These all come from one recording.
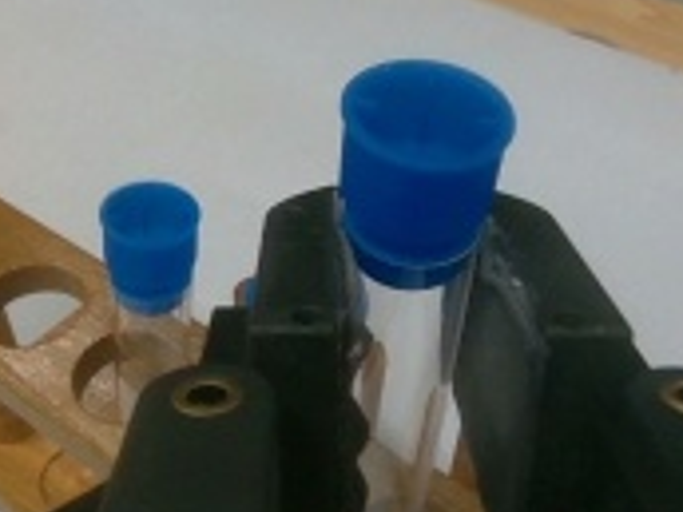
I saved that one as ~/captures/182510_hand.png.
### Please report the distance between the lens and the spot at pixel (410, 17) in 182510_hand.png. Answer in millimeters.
420

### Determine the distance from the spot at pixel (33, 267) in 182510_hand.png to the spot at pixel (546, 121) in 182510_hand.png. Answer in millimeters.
244

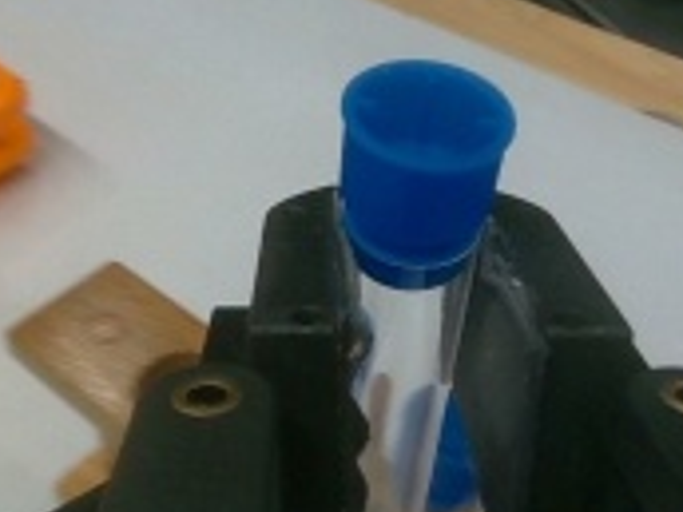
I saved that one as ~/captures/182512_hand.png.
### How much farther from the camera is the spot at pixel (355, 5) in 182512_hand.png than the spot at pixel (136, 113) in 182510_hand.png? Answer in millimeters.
139

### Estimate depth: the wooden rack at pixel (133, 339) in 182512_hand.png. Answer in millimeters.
208

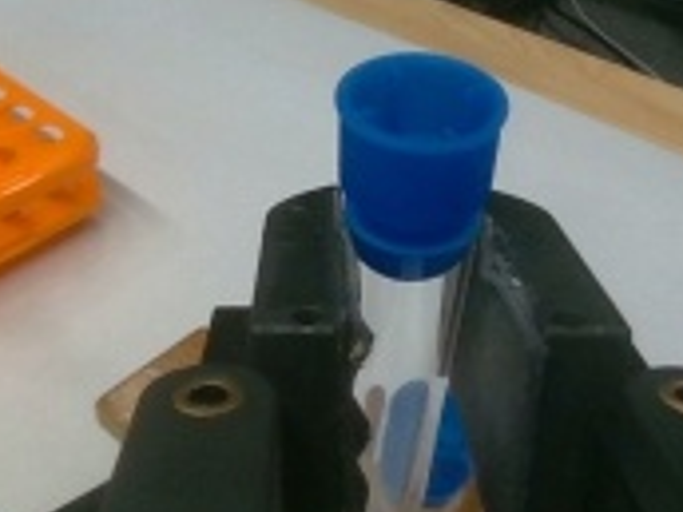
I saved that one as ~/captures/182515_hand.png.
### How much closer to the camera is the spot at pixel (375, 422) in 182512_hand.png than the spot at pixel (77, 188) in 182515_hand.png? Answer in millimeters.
269

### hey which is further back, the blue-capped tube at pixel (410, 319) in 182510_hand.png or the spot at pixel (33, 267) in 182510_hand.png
spot at pixel (33, 267) in 182510_hand.png

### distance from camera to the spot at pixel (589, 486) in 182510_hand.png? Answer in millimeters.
79

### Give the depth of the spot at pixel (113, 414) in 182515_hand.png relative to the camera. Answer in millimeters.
203

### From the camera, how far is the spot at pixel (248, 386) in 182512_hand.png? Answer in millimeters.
71

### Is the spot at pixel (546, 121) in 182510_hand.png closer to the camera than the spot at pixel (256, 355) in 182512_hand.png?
nope

